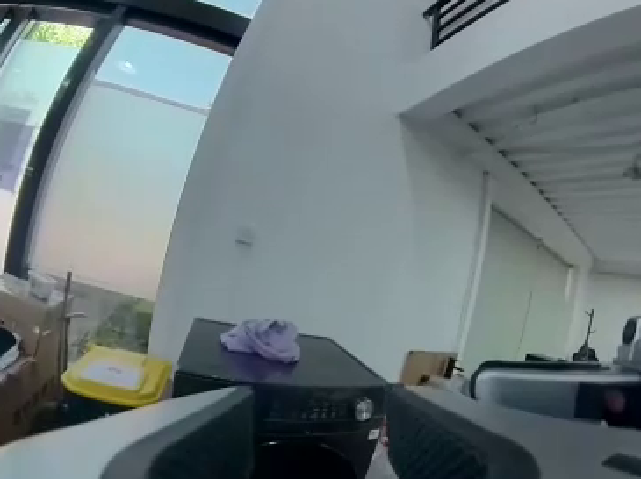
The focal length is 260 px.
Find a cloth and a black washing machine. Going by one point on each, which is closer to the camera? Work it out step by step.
Cloth: at (271, 339), depth ≈ 76.5 cm
Black washing machine: at (322, 404), depth ≈ 61.5 cm
Comparison: 61.5 < 76.5
Closer to the camera: black washing machine
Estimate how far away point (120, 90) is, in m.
1.27
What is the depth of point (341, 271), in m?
1.58
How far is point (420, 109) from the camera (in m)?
1.64
